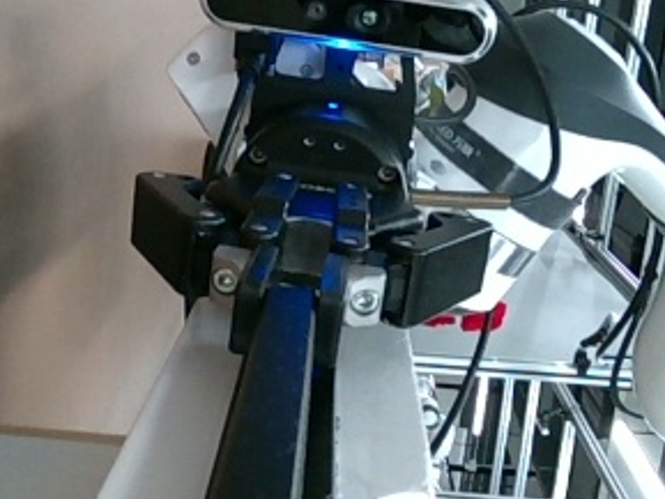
- the depth at the point at x=10, y=258?
Options: 45.4 cm | 14.3 cm | 80.6 cm | 25.5 cm
- 45.4 cm
- the depth at the point at x=288, y=70?
Options: 54.7 cm | 36.5 cm
- 36.5 cm
- the depth at the point at x=58, y=155?
Options: 31.2 cm | 51.8 cm
- 51.8 cm
- the depth at the point at x=350, y=451?
Options: 10.4 cm | 22.1 cm
- 22.1 cm
- the depth at the point at x=166, y=477?
Options: 39.9 cm | 20.0 cm
- 20.0 cm
- the depth at the point at x=83, y=67?
Options: 11.9 cm | 55.0 cm | 25.6 cm
- 55.0 cm
- Is the point at x=33, y=281 more distant from the camera than 27 cm?
Options: Yes | No
- Yes
